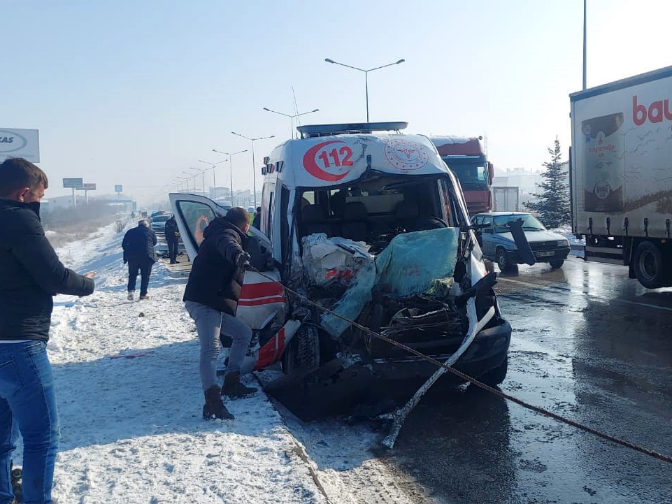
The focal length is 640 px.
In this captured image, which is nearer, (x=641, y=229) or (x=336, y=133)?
(x=336, y=133)

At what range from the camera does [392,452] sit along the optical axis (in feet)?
16.9

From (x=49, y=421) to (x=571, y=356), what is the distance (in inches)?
250

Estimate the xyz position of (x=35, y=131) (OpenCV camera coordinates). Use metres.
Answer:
(-7.23, -2.91, 15.72)

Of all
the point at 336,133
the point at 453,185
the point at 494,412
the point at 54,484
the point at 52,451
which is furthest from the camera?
the point at 336,133

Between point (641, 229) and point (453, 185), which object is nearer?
point (453, 185)

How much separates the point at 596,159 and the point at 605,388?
26.0 ft

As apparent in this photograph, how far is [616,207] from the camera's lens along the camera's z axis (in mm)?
12948

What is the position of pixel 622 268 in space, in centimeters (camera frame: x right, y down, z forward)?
(773, 43, 1709)

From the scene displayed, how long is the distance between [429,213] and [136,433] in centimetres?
461

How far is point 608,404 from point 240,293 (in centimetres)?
369

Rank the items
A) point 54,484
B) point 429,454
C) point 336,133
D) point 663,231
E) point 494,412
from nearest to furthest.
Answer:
point 54,484, point 429,454, point 494,412, point 336,133, point 663,231

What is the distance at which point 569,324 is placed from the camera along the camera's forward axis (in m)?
9.83

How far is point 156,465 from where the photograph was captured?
4515 millimetres

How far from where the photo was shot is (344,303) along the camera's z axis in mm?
6180

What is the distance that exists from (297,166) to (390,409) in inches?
118

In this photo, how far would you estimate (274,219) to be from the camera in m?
7.60

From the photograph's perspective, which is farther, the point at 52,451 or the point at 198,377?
the point at 198,377

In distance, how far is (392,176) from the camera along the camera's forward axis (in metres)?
7.46

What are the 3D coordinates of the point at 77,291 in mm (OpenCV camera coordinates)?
(-1405, 217, 3543)

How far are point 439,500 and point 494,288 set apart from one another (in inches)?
423

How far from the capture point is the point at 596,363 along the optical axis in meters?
7.57

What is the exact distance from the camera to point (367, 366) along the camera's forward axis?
18.7 ft
